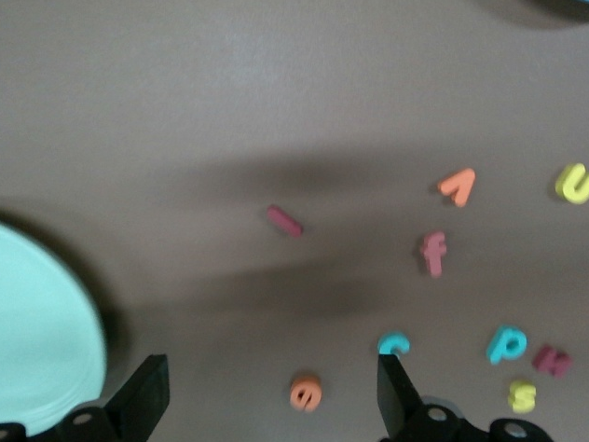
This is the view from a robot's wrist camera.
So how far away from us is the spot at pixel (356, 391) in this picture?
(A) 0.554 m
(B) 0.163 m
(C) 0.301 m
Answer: C
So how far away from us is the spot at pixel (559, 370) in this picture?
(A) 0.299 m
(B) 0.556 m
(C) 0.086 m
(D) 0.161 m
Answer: A
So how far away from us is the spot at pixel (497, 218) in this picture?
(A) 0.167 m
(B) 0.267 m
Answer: B
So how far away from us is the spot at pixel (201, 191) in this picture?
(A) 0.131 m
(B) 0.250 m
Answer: B
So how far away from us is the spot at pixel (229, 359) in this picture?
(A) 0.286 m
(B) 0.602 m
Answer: A
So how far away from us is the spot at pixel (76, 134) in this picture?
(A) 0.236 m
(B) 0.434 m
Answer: A
